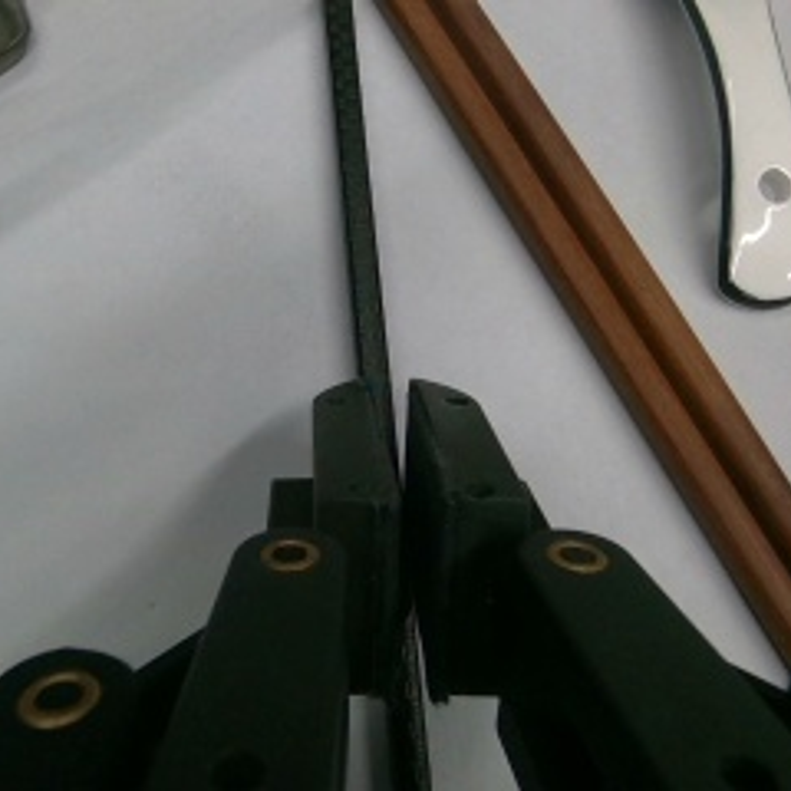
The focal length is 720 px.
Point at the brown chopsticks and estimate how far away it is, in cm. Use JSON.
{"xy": [601, 298], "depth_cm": 12.3}
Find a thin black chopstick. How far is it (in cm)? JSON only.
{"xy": [360, 212], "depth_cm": 13.1}
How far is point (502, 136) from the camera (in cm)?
13.5
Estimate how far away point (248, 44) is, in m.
0.15
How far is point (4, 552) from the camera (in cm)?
10.8
